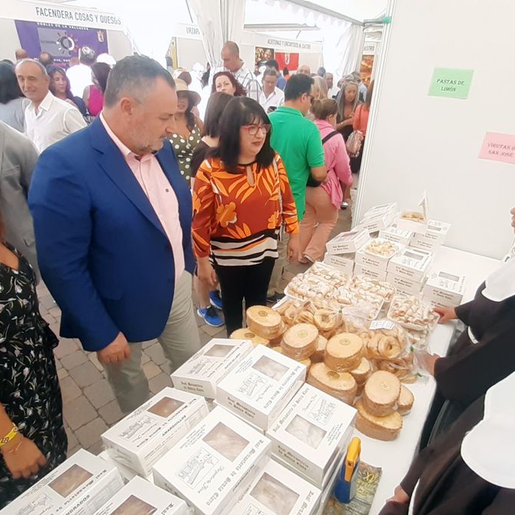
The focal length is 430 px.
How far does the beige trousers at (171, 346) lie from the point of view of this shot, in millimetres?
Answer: Roughly 1591mm
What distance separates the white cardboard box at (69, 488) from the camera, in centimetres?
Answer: Roughly 79.4cm
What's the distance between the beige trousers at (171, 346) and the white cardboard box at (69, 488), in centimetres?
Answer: Roughly 80.3cm
